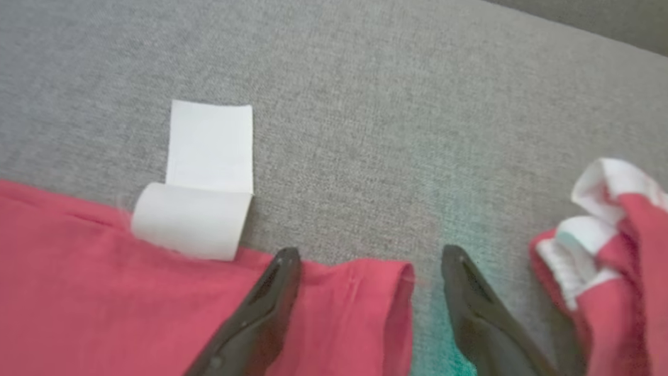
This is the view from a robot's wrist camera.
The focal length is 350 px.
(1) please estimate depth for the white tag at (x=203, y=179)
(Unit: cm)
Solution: about 11.3 centimetres
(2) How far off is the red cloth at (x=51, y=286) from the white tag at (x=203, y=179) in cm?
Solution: about 4.7 centimetres
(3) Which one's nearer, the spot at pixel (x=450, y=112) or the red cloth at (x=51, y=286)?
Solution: the red cloth at (x=51, y=286)
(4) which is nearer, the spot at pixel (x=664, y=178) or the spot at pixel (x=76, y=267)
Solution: the spot at pixel (x=76, y=267)
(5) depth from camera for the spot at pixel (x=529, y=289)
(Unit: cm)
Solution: about 10.2 centimetres
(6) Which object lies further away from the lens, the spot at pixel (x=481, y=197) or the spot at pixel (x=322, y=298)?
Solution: the spot at pixel (x=481, y=197)
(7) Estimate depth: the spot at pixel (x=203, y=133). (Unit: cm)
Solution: about 12.3 centimetres
